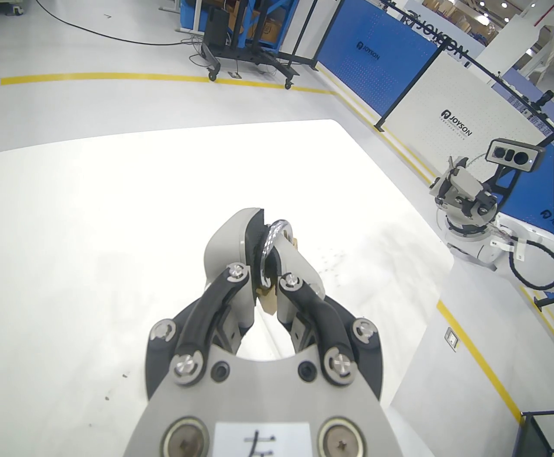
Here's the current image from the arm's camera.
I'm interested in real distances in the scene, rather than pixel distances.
From the point at 469,118 to the point at 187,285 it is 366cm.
Measured from the camera, the closer of the point at 187,285 and the point at 469,118 is the point at 187,285.
Given the point at 135,295 and the point at 422,392, the farther one from the lens is the point at 422,392.
Measured from the camera, the farther of the point at 175,90 and the point at 372,188 is the point at 175,90.
Looking through the camera, the point at 301,21 is about 268cm away.
Taking depth into account, the point at 135,295 and the point at 301,21 are 388cm apart.
